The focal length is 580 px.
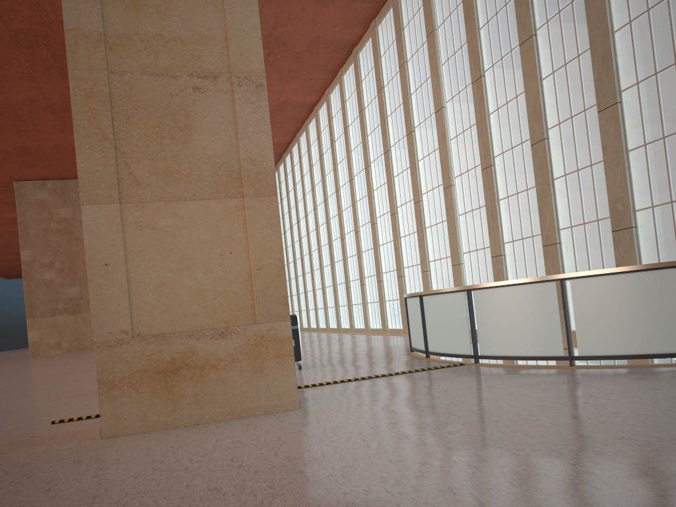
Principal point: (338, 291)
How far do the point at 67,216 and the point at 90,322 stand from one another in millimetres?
10839

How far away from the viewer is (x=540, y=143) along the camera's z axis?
19626mm

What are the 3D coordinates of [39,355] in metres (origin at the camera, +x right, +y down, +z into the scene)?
(-29.20, 6.24, 57.24)

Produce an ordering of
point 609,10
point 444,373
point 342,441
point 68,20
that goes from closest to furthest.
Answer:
point 342,441
point 68,20
point 444,373
point 609,10

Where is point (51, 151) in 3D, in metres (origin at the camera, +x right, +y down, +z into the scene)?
(-24.26, -11.89, 49.52)

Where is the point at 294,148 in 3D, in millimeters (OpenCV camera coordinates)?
(-3981, -13221, 53787)

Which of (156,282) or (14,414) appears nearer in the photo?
(156,282)

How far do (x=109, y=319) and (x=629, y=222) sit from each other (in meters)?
13.9

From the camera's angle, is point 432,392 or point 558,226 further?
point 558,226

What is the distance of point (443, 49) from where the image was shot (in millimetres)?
25589

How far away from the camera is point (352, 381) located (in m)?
12.4

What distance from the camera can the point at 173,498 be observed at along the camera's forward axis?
17.5 ft

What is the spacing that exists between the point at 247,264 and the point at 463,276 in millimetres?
17629

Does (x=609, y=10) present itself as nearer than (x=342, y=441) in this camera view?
No

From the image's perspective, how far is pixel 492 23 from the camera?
71.8 ft

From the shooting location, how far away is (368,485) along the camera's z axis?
510cm

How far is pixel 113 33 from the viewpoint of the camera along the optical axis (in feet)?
29.9

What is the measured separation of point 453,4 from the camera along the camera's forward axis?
24486mm

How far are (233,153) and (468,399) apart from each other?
17.7ft

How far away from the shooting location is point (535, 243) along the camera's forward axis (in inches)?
812

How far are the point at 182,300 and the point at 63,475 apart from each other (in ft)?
10.7

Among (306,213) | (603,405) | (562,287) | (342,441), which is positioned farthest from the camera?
(306,213)

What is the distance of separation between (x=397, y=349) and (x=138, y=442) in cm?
1227
